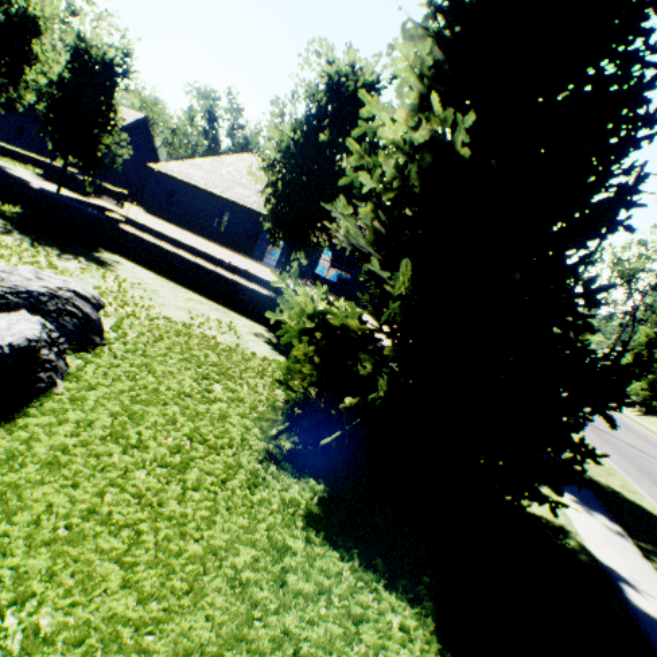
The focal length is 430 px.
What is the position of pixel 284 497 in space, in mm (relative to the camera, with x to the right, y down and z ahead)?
(-460, 1716, 4265)

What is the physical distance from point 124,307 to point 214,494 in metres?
5.45

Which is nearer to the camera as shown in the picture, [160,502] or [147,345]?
[160,502]

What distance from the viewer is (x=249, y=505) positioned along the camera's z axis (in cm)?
388

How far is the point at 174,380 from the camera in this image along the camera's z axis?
5754 millimetres

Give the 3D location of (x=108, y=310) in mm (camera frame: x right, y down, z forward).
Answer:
(-4037, -333, 7573)

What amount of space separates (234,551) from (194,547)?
1.04 ft

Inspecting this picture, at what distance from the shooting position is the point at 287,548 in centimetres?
356

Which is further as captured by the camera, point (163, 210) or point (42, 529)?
point (163, 210)

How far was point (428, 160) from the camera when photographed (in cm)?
494

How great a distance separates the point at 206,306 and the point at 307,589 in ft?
29.4

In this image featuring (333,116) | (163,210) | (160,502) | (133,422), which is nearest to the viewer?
(160,502)

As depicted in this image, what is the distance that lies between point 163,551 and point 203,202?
34499mm

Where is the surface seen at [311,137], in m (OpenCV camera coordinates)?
(-0.52, -5.09, 11.84)

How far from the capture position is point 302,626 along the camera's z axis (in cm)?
286

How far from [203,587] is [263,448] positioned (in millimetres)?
2216

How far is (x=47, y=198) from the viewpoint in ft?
45.0

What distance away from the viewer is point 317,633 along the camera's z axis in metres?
2.87

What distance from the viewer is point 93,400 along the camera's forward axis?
443 cm

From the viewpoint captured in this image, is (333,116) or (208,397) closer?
(208,397)

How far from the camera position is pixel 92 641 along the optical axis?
7.04ft

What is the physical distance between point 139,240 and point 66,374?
937cm

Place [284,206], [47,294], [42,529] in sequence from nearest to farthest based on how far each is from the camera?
[42,529] < [47,294] < [284,206]
